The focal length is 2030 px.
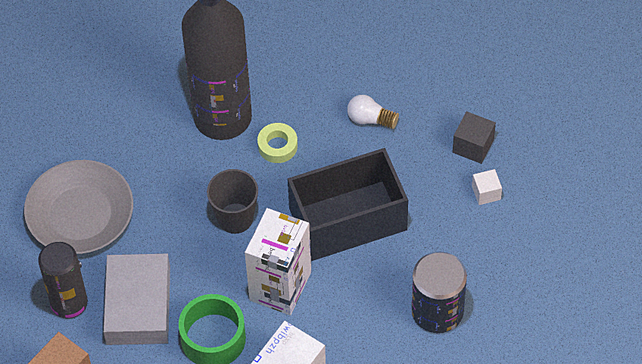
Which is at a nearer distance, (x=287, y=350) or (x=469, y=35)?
(x=287, y=350)

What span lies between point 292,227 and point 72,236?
35.8 centimetres

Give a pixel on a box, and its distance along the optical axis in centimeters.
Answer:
[137,299], 283.6 centimeters

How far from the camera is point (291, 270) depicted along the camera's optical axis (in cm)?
277.6

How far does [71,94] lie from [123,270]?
0.344 metres

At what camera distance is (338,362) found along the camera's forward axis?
282.6cm

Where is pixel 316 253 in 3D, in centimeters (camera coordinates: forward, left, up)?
(289.5, 0.7, -10.2)

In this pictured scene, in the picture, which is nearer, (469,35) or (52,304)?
(52,304)

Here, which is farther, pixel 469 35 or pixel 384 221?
pixel 469 35

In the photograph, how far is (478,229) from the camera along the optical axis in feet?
9.619

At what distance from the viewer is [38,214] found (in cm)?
294.4

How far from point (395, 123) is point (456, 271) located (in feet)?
1.063

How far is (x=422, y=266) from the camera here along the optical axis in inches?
109.30

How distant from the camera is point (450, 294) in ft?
9.036

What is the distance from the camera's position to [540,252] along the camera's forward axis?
291.0 cm

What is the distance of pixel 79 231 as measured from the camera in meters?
2.937

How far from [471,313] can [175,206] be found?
0.461 metres

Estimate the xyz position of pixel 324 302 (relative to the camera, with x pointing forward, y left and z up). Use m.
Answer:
(2.875, -0.005, -0.170)
